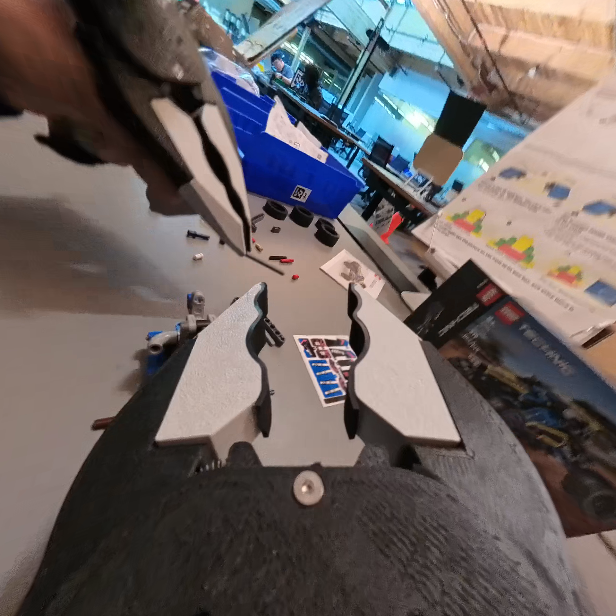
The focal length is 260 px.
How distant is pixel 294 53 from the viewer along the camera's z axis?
466.7 centimetres

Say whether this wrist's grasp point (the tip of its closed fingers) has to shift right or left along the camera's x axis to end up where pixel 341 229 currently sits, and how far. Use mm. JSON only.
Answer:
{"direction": "right", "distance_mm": 80}

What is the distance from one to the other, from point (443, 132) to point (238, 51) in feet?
4.528

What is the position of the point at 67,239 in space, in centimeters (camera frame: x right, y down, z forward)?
(-19.6, -5.6, 21.1)

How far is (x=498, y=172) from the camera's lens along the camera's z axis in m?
0.445

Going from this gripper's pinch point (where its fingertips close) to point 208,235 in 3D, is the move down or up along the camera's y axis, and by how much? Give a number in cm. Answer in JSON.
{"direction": "up", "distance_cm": 7.6}

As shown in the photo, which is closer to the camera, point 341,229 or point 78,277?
point 78,277

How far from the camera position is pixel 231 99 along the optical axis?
530 mm

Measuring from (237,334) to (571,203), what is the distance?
0.521 m

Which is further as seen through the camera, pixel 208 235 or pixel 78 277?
pixel 208 235

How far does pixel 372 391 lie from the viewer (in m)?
0.073

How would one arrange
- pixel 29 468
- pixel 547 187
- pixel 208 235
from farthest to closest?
pixel 547 187 > pixel 208 235 > pixel 29 468

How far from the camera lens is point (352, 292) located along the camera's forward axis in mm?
122

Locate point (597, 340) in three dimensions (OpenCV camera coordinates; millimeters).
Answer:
(349, 39, 312)

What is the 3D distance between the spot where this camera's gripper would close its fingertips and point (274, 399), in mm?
107

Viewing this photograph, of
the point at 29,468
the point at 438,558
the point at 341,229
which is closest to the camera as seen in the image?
the point at 438,558

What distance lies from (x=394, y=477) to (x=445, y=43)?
7.507 m

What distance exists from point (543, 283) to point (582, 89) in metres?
6.564

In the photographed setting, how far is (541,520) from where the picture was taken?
0.049 metres

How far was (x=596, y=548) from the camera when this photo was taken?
29.0cm

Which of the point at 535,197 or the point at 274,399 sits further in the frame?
the point at 535,197

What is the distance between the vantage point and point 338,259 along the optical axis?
0.472 meters

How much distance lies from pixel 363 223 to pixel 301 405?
26.64 inches

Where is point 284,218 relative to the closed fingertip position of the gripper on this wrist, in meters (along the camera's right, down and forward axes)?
(-0.042, -0.148, 0.316)

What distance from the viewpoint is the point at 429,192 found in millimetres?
2143

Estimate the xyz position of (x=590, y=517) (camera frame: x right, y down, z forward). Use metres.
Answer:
(0.230, 0.171, 0.211)

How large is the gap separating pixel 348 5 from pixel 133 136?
7383mm
